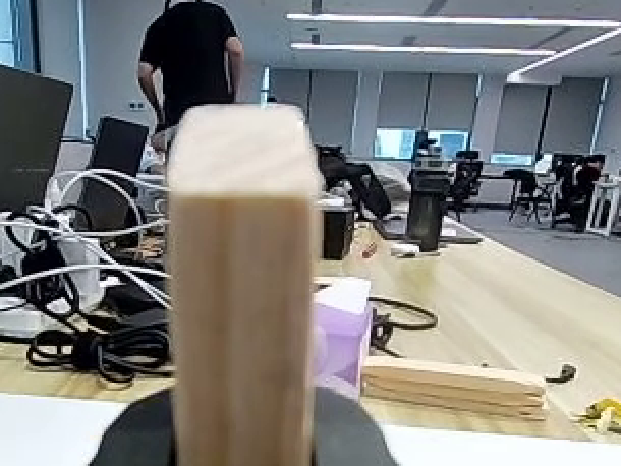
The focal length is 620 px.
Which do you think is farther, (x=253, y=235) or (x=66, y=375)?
(x=66, y=375)

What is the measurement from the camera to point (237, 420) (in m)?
0.06

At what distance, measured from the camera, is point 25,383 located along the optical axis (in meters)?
0.45

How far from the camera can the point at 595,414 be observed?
47.1 cm

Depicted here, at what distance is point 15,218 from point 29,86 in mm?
167

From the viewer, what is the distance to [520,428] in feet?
1.48

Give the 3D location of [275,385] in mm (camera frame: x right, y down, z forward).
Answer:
(-3, 15, 60)

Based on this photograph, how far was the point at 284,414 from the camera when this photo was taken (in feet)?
0.20

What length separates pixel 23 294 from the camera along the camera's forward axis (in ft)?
1.93

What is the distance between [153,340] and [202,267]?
0.50 m

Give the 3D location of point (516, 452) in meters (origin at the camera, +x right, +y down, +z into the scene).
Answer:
(0.131, 0.140, 0.391)

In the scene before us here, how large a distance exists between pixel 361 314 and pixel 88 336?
0.23 meters

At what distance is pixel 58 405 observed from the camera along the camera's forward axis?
0.40 meters

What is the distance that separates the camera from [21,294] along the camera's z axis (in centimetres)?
58.9

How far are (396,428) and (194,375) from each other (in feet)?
1.24

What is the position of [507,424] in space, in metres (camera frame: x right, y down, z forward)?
(0.146, 0.142, 0.457)

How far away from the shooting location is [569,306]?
0.89 m

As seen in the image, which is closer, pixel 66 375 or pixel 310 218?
pixel 310 218

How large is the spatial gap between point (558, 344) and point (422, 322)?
146mm
